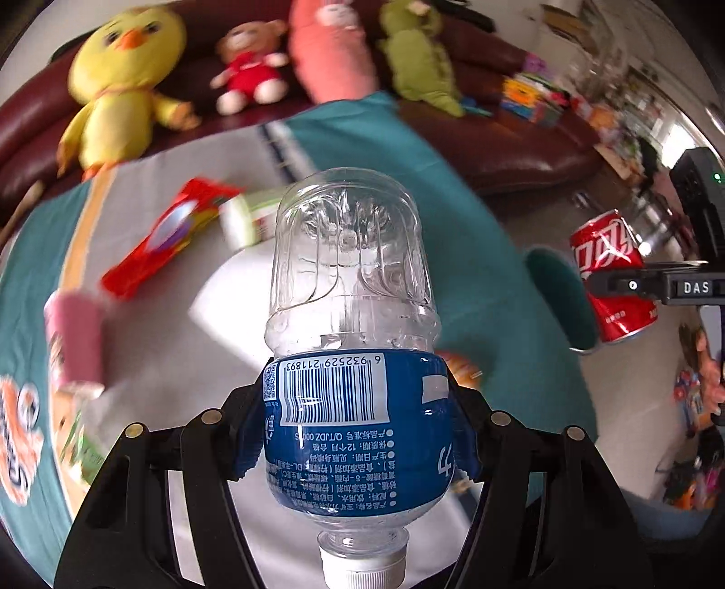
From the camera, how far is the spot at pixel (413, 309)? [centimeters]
Depth: 9.3cm.

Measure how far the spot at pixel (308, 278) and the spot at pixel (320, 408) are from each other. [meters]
I'd say 0.042m.

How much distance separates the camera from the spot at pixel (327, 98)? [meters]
Somewhere near 0.631m.

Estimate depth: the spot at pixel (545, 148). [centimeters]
The depth is 90.1cm.

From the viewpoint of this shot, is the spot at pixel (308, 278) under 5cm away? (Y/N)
N

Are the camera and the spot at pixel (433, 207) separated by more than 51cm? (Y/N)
N

